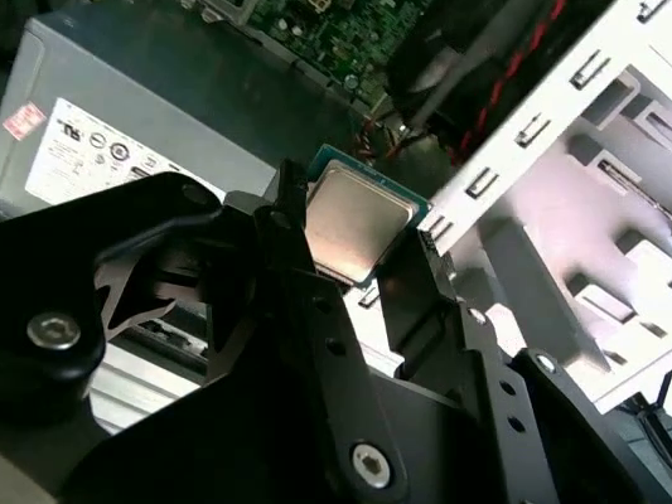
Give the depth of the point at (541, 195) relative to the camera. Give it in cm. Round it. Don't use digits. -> thirty-five centimetres
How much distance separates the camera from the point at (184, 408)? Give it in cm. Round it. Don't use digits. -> seven centimetres
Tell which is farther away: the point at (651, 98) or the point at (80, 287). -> the point at (651, 98)
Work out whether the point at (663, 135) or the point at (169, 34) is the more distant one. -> the point at (663, 135)
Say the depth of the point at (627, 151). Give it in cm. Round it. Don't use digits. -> thirty-four centimetres
